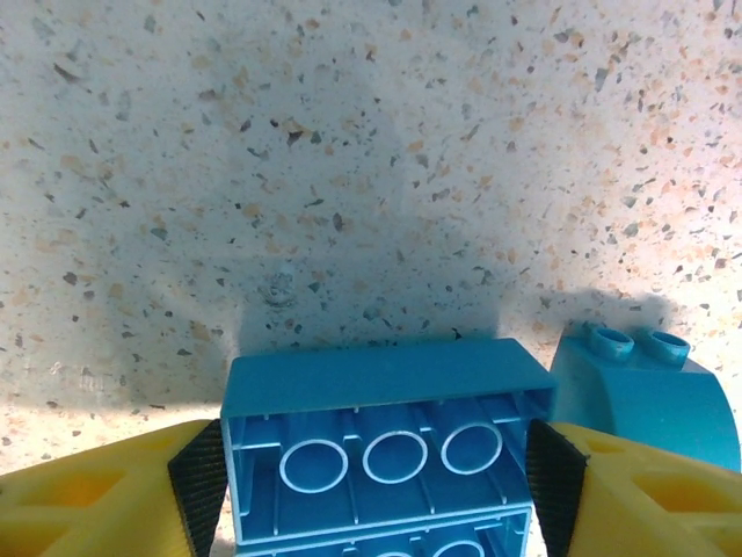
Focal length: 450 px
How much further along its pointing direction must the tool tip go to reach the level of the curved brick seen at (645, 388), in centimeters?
1.0 cm.
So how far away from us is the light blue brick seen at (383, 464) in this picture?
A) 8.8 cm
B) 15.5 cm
A
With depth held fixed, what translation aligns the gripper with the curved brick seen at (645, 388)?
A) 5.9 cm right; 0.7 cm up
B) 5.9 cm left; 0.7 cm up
A
